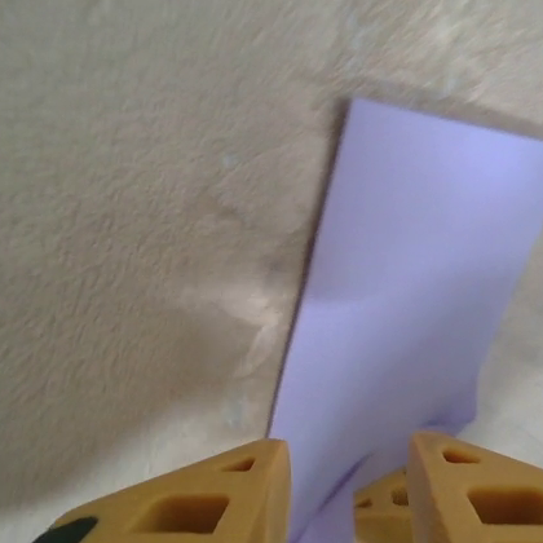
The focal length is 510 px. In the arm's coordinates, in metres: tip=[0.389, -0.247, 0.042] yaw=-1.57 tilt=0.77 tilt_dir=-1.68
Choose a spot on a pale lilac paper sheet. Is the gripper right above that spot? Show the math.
Pale lilac paper sheet: at (438, 204)
Where the gripper would land: (265, 388)
Gap right in the picture ≈ 0.053 m
Gap up in the picture ≈ 0.028 m
Picture right, in the arm's axes = (cos(yaw), sin(yaw)) = (cos(-1.57), sin(-1.57)) = (0.001, -1.000)
Picture up, in the arm's axes = (-sin(yaw), cos(yaw)) = (1.000, 0.001)
Move = gap right × picture right + gap up × picture up = 0.053 × (0.001, -1.000) + 0.028 × (1.000, 0.001) = (0.028, -0.053) m
New position = tip + move = (0.389, -0.247) + (0.028, -0.053) = (0.417, -0.300) m
Length of the move = √(0.028² + (-0.053)²) = 0.060 m
Lined up (within 0.02 m)? 0.060 ≥ 0.02, so no
